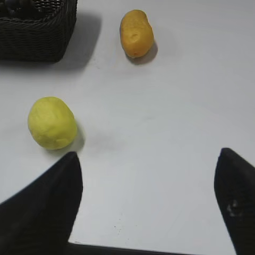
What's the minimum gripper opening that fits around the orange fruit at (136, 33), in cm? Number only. 6.2
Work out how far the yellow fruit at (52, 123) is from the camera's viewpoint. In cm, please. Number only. 35.6
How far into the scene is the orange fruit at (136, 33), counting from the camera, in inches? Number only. 19.0
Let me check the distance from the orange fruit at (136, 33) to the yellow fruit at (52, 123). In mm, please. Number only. 233
